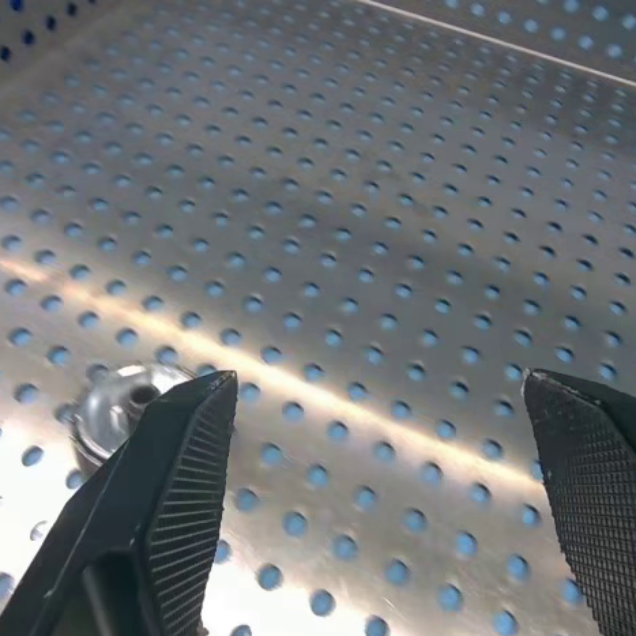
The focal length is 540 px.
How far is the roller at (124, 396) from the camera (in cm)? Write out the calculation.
Real span ≈ 4.3 cm
Edge pixels: (74, 445), (159, 364)
Apparent span = √((159 − 74)² + (445 − 364)²) = 117 px
Depth = focal length × real span ÷ apparent span = 540 × 4.3 ÷ 117 = 19.8 cm
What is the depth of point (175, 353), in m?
0.225
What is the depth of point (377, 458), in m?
0.206
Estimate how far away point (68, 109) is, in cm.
30.4
